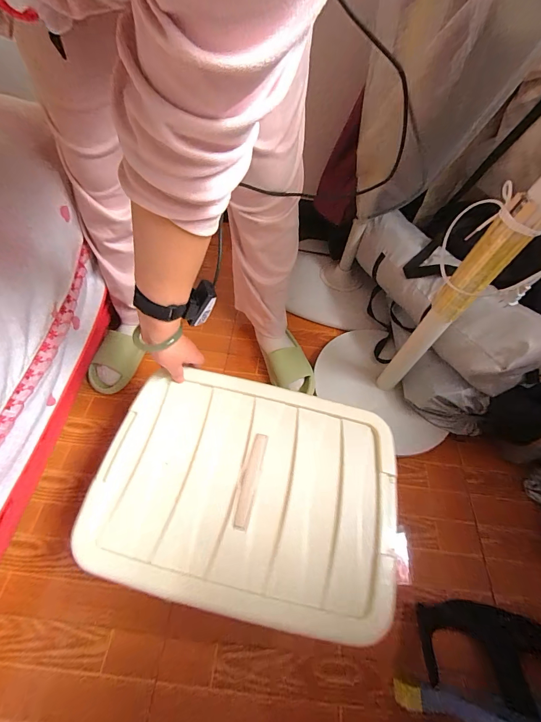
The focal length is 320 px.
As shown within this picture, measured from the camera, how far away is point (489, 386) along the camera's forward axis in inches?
24.78

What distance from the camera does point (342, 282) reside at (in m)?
1.014

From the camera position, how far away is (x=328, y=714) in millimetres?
506

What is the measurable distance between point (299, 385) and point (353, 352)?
0.625ft

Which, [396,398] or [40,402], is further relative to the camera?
[396,398]

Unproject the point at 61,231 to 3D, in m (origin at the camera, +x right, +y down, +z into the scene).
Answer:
(-0.378, -0.235, 0.571)

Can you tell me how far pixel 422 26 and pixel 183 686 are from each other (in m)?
1.140

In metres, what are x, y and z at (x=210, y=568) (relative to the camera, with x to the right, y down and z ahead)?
(-0.081, 0.280, 0.425)

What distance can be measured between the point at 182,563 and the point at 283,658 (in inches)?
11.95

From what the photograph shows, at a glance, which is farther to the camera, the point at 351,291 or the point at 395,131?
the point at 351,291

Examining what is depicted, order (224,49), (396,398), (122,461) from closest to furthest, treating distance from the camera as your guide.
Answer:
(224,49) < (122,461) < (396,398)

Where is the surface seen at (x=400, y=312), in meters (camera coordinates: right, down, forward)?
(0.339, -0.126, 0.819)

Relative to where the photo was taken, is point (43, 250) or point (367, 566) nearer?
point (367, 566)

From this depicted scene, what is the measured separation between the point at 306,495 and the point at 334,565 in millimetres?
98

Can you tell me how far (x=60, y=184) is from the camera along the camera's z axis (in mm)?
567

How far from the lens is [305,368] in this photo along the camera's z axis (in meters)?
0.807

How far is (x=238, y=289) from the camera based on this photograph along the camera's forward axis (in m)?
0.790

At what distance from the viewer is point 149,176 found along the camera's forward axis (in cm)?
27.3

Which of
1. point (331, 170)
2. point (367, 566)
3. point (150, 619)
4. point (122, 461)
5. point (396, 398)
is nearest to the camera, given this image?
point (367, 566)

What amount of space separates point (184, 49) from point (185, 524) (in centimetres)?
50.2

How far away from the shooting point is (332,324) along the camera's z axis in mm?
950

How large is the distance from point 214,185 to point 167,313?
0.202 m

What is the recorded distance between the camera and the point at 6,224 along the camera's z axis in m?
0.469
